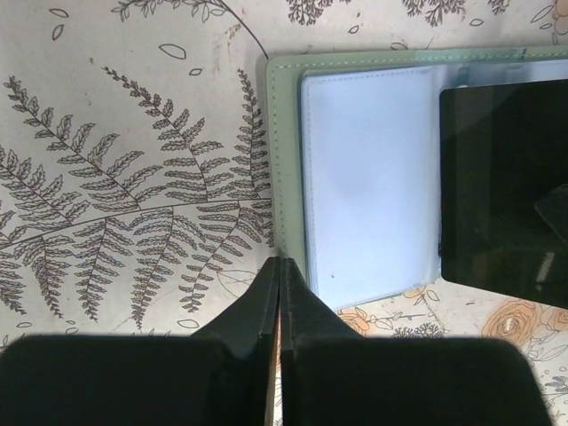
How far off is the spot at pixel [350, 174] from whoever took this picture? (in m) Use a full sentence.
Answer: As far as I can tell, the spot at pixel [350, 174] is 0.140 m from the camera.
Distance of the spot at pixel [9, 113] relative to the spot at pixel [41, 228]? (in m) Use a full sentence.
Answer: The distance separating the spot at pixel [41, 228] and the spot at pixel [9, 113] is roughly 0.040 m.
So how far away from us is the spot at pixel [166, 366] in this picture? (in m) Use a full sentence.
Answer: The z-distance from the camera to the spot at pixel [166, 366] is 0.032 m.
